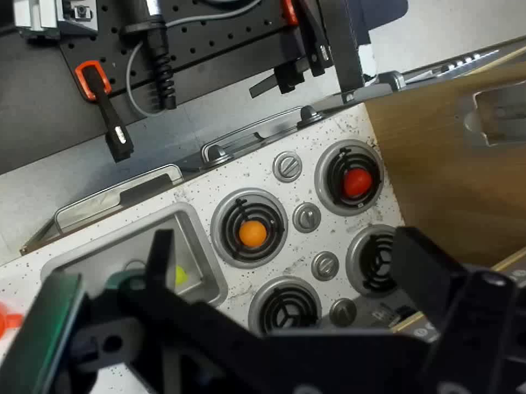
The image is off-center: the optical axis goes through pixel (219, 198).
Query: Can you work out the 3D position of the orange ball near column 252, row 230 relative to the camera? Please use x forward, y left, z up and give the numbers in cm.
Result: (61.3, -5.5, -5.1)
